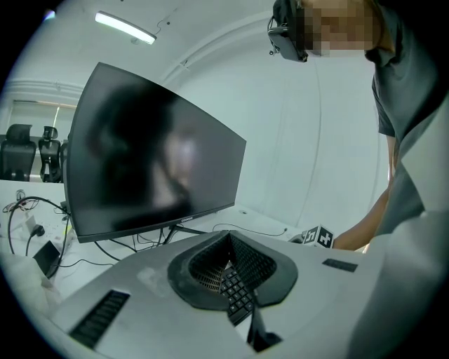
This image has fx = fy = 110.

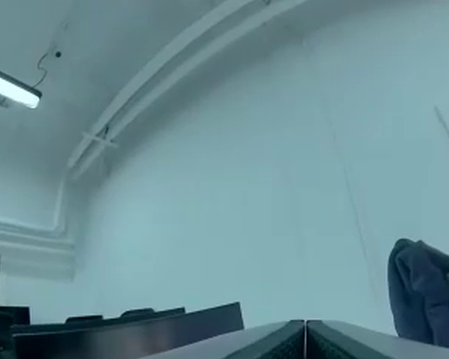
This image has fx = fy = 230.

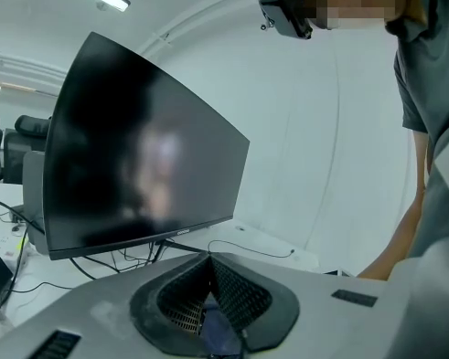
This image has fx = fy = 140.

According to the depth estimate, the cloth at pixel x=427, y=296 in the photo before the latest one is 14.7cm from the camera.
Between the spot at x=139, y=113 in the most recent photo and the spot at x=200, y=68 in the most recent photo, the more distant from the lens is the spot at x=200, y=68 in the most recent photo.
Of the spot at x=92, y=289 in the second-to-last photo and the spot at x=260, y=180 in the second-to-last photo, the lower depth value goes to the spot at x=260, y=180 in the second-to-last photo.
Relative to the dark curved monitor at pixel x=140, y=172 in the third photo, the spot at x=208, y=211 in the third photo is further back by 22.3cm.
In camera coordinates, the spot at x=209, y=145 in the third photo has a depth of 37.5cm.
